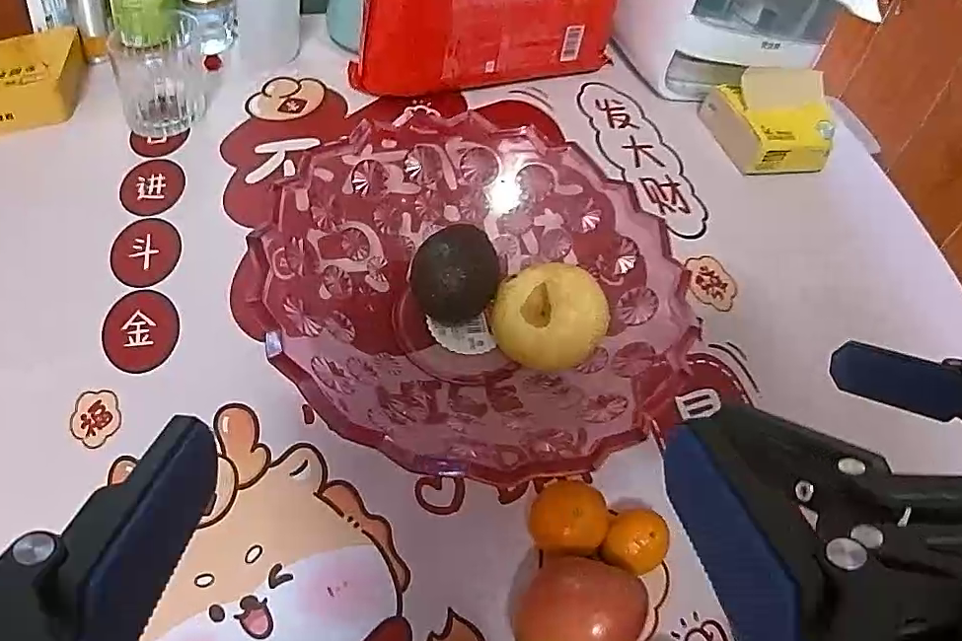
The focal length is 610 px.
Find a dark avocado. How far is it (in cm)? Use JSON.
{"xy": [456, 274], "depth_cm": 37.3}
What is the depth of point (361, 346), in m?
0.378
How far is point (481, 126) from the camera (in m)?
0.443
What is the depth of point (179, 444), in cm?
9.7
